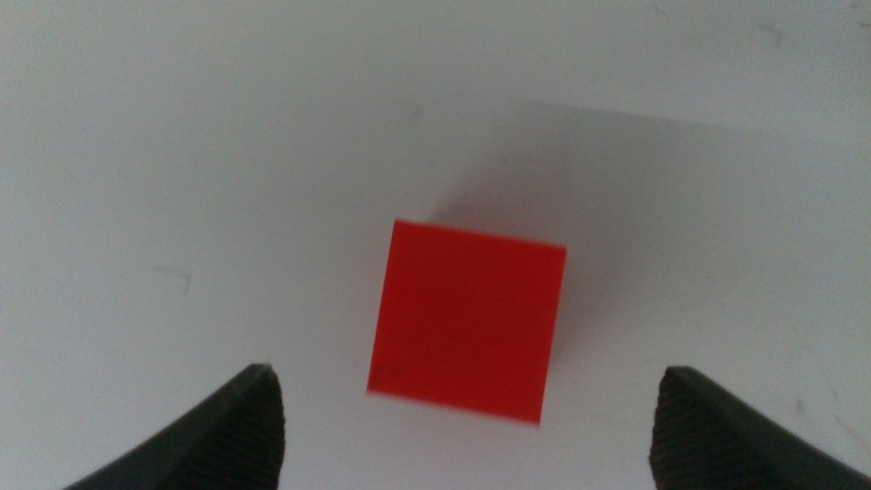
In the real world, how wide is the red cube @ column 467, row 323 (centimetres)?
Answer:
4.8 centimetres wide.
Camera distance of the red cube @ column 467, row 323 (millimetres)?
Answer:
That's 169 millimetres.
